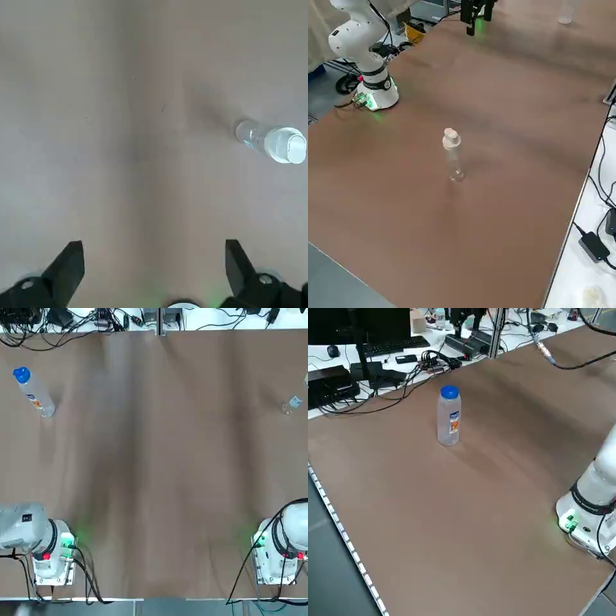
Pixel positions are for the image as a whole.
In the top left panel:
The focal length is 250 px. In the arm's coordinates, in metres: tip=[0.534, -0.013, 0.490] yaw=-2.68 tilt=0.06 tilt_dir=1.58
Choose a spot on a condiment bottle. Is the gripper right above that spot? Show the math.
Condiment bottle: at (272, 142)
Spot straight below the gripper: (172, 144)
Offset right in the picture ≈ 0.170 m
Offset up in the picture ≈ 0.029 m
Picture right, in the arm's axes = (cos(yaw), sin(yaw)) = (cos(-2.68), sin(-2.68)) = (-0.895, -0.445)
Picture up, in the arm's axes = (-sin(yaw), cos(yaw)) = (0.445, -0.895)
Move = offset right × picture right + offset up × picture up = 0.170 × (-0.895, -0.445) + 0.029 × (0.445, -0.895) = (-0.139, -0.102) m
New position = tip + move = (0.534, -0.013) + (-0.139, -0.102) = (0.395, -0.115) m
Length of the move = √((-0.139)² + (-0.102)²) = 0.172 m
Lined up (within 0.02 m)? 0.172 ≥ 0.02, so no
